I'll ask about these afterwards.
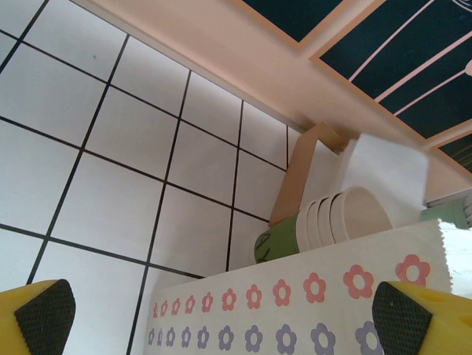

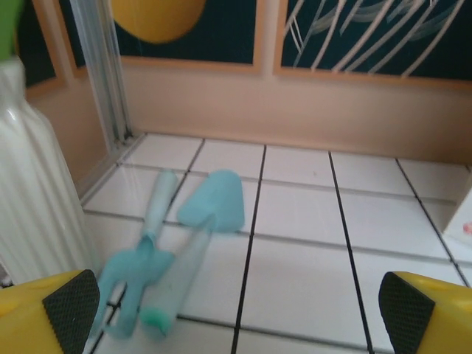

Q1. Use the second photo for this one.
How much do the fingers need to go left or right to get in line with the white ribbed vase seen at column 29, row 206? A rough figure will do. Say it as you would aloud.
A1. Twelve centimetres left

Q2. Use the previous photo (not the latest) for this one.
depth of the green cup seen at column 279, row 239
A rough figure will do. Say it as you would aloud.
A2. Thirty-five centimetres

